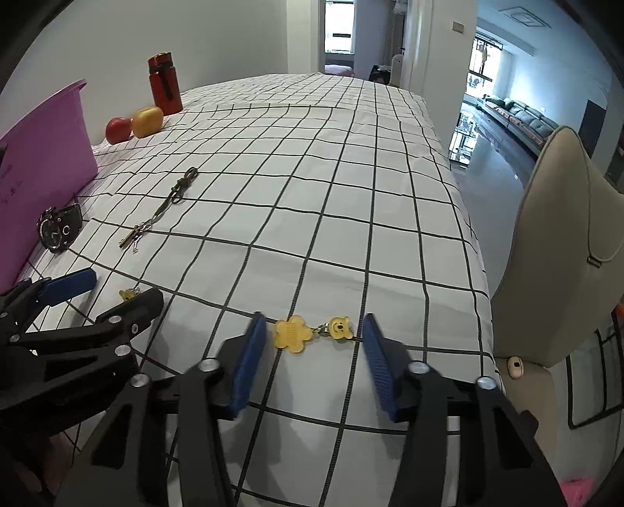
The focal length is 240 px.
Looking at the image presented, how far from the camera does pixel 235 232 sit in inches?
6.70

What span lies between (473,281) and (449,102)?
6.758ft

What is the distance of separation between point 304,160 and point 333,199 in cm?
7.7

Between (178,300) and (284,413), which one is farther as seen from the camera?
(178,300)

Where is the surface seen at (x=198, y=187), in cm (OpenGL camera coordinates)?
(-11.4, 7.8, -21.1)

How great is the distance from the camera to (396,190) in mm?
206

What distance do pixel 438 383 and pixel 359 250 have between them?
0.356 ft

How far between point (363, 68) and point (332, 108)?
5461 millimetres

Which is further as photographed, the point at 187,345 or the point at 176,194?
the point at 176,194

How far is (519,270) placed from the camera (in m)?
0.24

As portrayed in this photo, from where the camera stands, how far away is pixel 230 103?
393 millimetres

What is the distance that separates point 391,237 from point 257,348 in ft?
0.40

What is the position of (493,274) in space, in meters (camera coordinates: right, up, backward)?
(1.146, -0.054, -1.206)

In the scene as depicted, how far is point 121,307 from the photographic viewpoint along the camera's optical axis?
9.1 cm

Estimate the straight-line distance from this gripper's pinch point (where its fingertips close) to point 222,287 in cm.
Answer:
6.3

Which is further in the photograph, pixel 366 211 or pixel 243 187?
pixel 243 187

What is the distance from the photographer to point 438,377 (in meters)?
0.07

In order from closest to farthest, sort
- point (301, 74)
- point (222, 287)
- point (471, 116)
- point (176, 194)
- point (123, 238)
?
point (222, 287)
point (123, 238)
point (176, 194)
point (301, 74)
point (471, 116)

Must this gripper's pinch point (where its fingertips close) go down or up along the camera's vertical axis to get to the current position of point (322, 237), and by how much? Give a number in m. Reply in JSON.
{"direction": "up", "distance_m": 0.056}

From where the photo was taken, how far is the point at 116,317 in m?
0.08

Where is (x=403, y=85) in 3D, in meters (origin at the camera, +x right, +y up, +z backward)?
(0.922, 1.838, -1.802)

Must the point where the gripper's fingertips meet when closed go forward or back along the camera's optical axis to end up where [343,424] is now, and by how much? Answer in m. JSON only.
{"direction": "back", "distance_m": 0.035}

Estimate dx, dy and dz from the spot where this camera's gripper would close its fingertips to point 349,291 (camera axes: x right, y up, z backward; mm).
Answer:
(20, 22, -11)

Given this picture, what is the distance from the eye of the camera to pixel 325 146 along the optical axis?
0.854 feet

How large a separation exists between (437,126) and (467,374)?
2.16 metres

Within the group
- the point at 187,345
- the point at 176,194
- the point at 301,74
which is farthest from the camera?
the point at 301,74

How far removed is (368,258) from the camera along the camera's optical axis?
0.16 m
